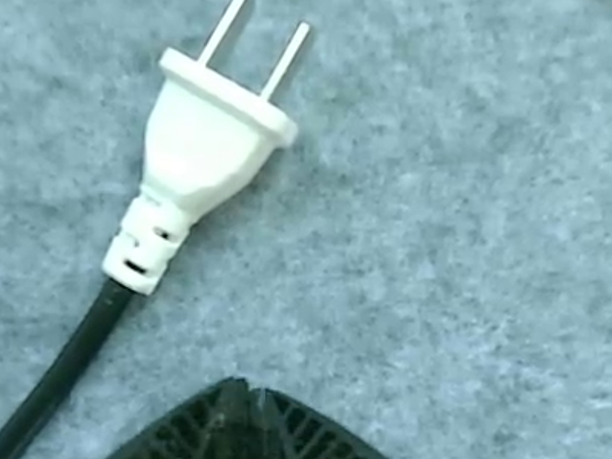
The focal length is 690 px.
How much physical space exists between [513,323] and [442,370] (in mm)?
16

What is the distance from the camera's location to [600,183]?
0.420ft

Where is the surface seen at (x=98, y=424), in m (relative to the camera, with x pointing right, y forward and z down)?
(-0.036, 0.120, 0.034)

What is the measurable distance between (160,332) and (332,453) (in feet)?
0.13

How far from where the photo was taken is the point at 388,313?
0.407ft

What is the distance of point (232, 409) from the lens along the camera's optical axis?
108mm

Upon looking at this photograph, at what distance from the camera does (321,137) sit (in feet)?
0.42

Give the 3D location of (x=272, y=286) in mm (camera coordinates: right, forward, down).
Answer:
(-6, 124, 10)

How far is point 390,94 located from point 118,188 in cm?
5.2

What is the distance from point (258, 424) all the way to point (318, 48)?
0.225 feet

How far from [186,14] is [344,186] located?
0.141ft

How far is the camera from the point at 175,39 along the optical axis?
12.9 centimetres

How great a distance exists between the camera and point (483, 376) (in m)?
0.12

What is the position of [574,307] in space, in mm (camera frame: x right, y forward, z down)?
(49, 125, 14)

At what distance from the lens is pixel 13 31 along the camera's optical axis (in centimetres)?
12.8

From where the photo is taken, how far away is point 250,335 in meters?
0.12

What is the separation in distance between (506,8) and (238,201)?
0.06 metres

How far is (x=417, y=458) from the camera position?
121 mm
